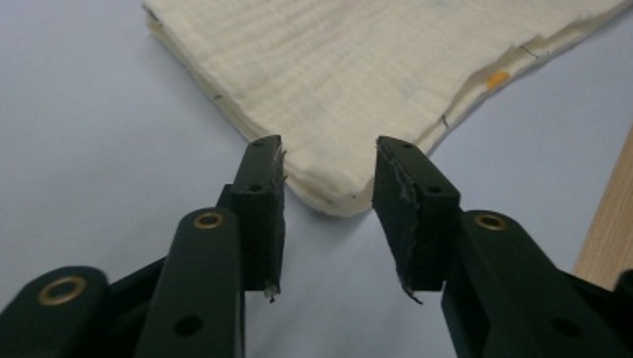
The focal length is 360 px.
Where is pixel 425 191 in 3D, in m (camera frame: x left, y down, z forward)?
(-0.023, 0.003, 0.077)

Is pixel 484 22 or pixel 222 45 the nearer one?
pixel 222 45

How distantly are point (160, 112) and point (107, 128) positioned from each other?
2.2cm

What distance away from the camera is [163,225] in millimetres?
129

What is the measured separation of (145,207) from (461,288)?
110mm

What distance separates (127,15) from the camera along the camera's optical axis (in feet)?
0.590

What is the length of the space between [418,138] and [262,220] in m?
0.108

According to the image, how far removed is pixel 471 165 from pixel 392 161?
87 mm

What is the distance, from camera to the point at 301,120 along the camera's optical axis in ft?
0.529

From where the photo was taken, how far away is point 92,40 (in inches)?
6.62

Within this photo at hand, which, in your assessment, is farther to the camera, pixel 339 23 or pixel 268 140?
pixel 339 23

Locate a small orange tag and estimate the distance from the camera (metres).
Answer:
(497,79), 0.193 metres

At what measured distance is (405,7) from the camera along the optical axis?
0.215 m

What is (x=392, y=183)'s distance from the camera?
3.71 inches

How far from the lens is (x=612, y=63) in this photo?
21.7 centimetres

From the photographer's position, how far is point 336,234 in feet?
0.453

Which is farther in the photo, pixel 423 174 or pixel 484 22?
pixel 484 22

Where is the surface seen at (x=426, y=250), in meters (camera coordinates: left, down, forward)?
(-0.024, 0.016, 0.079)
